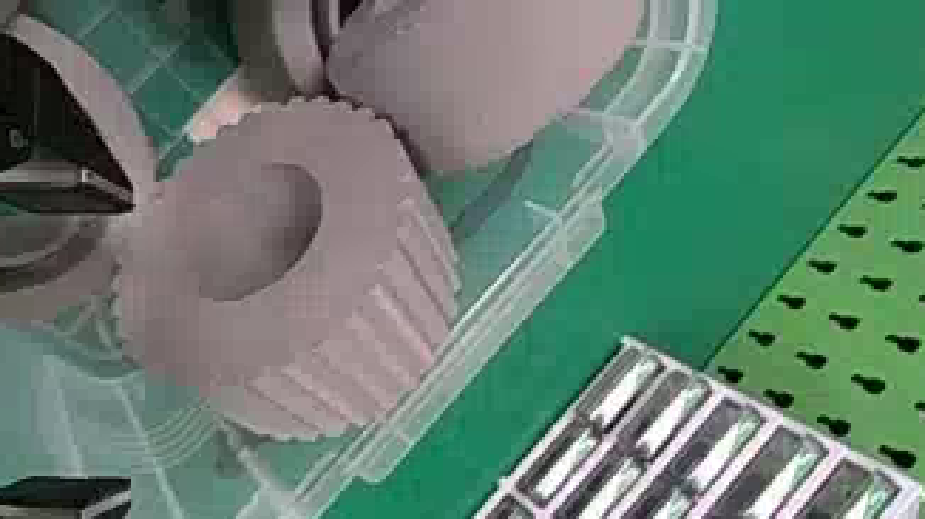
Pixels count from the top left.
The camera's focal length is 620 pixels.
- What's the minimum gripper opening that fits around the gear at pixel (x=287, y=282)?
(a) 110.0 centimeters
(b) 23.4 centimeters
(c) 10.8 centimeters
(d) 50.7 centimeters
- c
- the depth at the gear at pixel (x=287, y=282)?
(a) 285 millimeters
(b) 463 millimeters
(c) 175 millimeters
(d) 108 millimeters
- c
